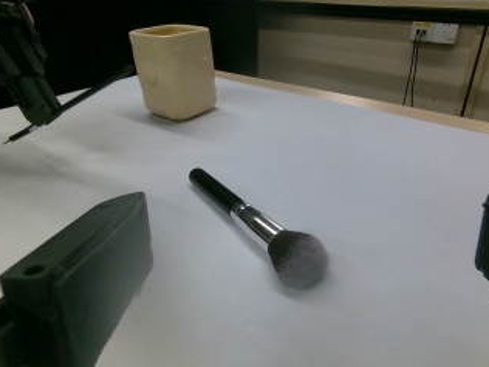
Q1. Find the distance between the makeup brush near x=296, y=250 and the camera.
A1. about 20.3 centimeters

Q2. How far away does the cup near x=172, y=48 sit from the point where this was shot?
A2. about 39.8 centimeters

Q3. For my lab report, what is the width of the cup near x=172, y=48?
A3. about 9.9 centimeters

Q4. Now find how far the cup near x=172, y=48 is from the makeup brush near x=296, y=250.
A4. about 31.1 centimeters

